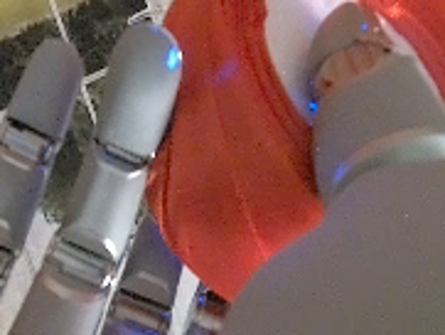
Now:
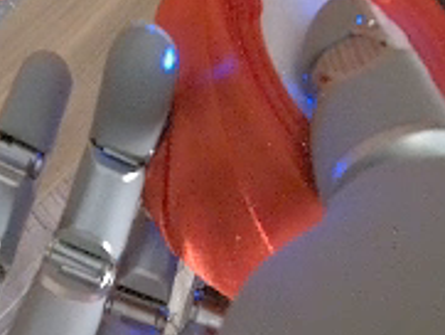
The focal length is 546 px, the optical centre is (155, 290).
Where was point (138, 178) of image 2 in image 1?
moved
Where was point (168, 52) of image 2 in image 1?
moved
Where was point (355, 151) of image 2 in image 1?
moved
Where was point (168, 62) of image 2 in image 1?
moved
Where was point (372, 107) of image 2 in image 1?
moved
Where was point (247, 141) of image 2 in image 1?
moved
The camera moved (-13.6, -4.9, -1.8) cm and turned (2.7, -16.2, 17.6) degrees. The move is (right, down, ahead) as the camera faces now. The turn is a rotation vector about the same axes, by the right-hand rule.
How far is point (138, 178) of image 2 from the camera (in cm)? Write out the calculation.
Same point in image 1: it moved, so can't triangulate
Depth by eye ≈ 11.9 cm
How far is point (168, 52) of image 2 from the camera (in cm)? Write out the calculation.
Same point in image 1: it moved, so can't triangulate
Depth by eye ≈ 11.1 cm
